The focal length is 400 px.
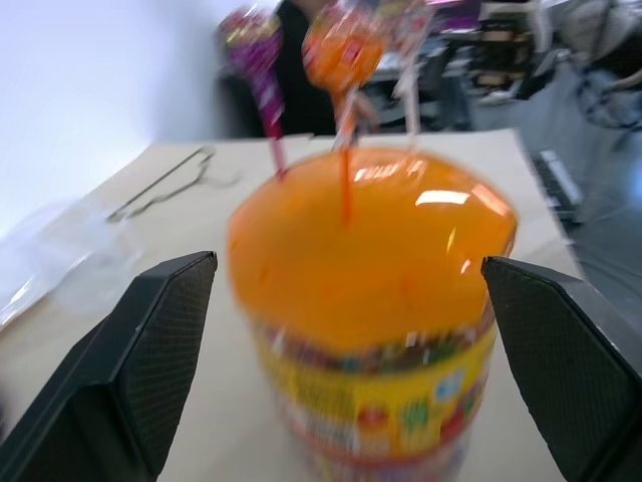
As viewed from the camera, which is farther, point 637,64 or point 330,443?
point 637,64

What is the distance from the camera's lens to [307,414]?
197 millimetres

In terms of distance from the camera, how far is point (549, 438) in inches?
2.86

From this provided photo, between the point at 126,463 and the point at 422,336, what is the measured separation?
0.380ft

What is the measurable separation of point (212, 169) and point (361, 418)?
68.5cm

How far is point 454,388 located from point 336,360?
0.062m

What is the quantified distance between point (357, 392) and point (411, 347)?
1.33 inches

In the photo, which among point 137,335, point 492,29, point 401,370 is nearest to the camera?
point 137,335

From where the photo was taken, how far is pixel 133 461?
63 millimetres

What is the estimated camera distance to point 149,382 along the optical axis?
64 millimetres

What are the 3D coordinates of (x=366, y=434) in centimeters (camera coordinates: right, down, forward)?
(2.2, 9.3, 18.8)

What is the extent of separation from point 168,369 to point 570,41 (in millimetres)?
476

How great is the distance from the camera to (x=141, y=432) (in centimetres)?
6.2

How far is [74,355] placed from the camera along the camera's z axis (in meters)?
0.060

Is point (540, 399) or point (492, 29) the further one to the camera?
point (492, 29)

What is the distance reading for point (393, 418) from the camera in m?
0.180

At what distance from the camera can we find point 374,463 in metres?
0.205

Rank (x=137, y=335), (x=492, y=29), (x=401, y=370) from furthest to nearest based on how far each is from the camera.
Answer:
1. (x=492, y=29)
2. (x=401, y=370)
3. (x=137, y=335)

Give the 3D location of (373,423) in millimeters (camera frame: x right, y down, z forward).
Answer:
(25, 85, 182)

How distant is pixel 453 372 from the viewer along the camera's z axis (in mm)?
174

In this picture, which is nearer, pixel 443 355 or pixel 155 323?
pixel 155 323

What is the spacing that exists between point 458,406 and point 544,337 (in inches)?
5.30

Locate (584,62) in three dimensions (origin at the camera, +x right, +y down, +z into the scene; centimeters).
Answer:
(27.1, -18.1, 39.9)
